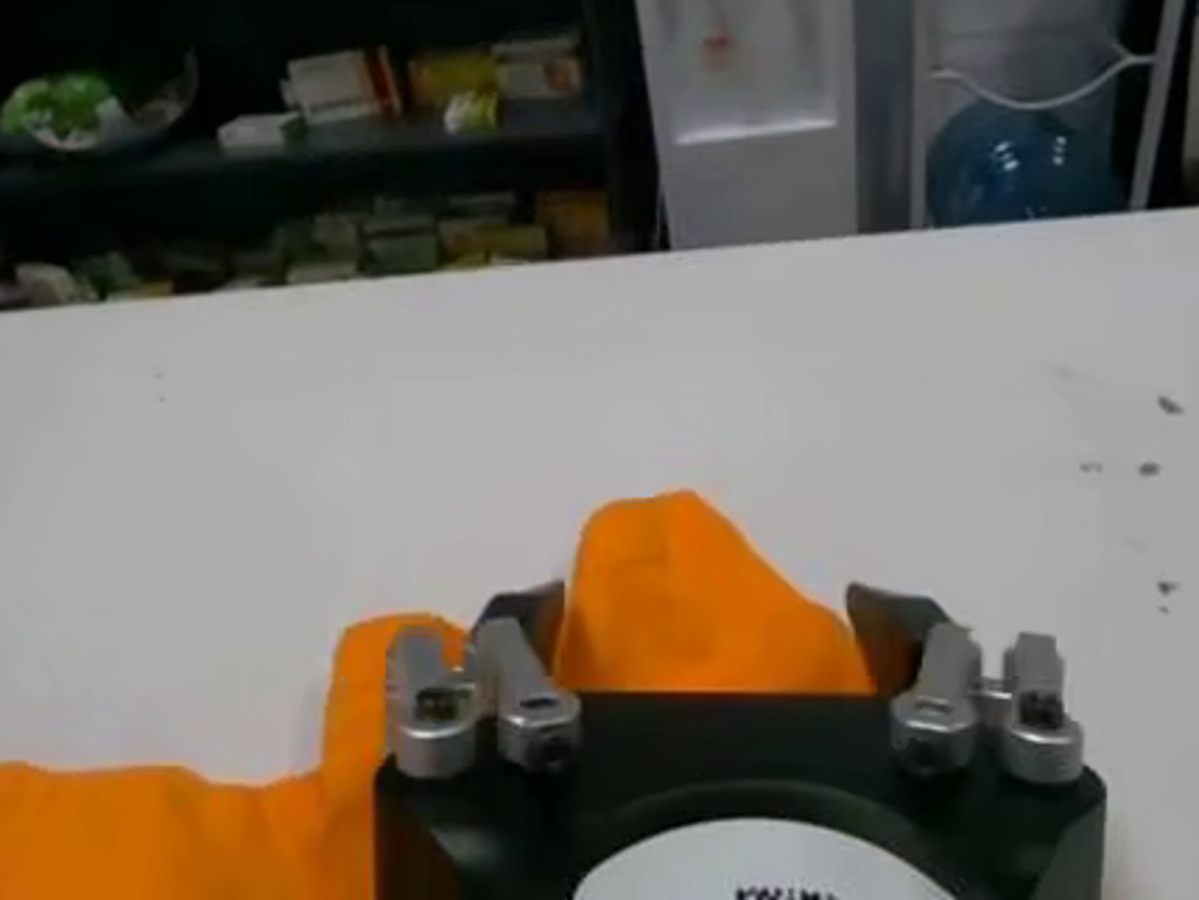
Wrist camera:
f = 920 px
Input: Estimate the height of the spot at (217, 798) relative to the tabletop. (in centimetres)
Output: Around 0.0 centimetres
